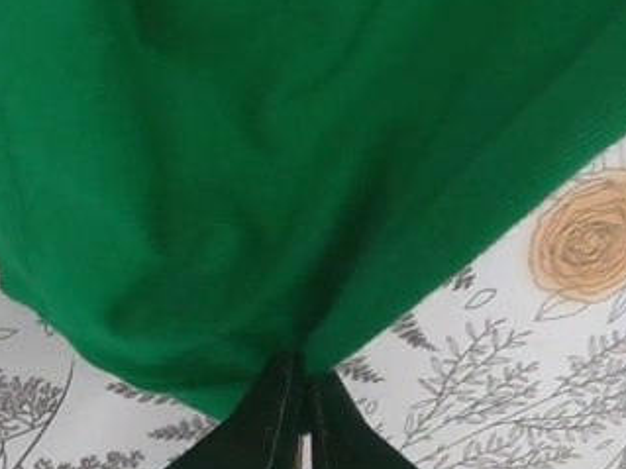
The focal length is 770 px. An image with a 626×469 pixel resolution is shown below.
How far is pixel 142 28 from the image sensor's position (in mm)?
163

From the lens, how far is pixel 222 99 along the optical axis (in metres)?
0.170

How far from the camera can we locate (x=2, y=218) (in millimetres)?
170

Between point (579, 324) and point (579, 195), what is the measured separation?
0.044 metres

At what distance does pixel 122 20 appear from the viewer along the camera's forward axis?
160mm

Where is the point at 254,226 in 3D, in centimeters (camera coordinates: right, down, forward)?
(-1.3, -0.2, 17.0)

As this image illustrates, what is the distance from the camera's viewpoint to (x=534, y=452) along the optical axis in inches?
9.92

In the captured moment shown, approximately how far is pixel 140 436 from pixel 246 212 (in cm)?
8.5

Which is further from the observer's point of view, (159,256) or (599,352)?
(599,352)

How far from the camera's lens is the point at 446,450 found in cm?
24.3

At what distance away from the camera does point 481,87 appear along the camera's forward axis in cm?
15.9

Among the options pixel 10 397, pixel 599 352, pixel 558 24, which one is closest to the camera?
pixel 558 24

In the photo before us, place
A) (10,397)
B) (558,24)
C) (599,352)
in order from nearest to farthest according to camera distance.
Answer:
(558,24) < (10,397) < (599,352)

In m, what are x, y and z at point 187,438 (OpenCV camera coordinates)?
(-0.036, 0.059, 0.220)

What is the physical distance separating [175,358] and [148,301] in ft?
0.047

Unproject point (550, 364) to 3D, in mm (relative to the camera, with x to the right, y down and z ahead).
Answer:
(73, 40, 234)

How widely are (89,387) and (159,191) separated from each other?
0.219 feet

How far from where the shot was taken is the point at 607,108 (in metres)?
0.153

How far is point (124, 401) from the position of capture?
0.686 feet

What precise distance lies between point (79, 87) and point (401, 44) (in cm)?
6.8

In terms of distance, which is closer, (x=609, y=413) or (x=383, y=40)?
(x=383, y=40)
